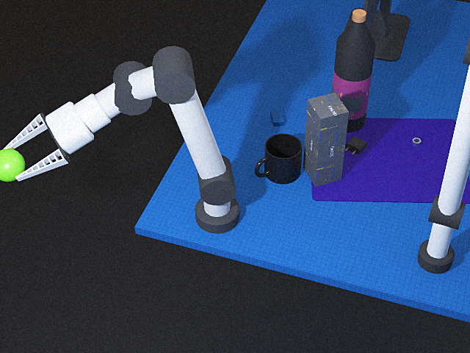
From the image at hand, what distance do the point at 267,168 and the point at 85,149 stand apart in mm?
1451

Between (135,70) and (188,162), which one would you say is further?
(188,162)

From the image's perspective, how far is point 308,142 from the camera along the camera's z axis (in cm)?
178.0

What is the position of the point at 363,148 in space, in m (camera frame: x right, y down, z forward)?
(0.304, -0.067, 1.891)

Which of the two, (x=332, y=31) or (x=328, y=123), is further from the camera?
(x=332, y=31)

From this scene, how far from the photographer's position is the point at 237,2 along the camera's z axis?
12.553ft

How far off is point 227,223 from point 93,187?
4.454 feet

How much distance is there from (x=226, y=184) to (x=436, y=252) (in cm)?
44.5

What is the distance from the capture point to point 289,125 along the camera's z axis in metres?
1.971

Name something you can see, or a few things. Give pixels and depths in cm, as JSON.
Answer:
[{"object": "block", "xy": [277, 118], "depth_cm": 196.8}, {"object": "bottle", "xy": [354, 69], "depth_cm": 181.2}]

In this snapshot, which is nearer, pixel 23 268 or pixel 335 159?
pixel 335 159

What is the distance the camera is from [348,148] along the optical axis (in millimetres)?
1889

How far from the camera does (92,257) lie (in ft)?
8.953

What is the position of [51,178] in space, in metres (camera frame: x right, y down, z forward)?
(-0.687, 0.007, 3.003)

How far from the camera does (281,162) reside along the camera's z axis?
1.779 metres

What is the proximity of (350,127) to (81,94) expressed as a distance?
1.706 m

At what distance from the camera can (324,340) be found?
8.148 feet

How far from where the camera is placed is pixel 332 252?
1.684 metres
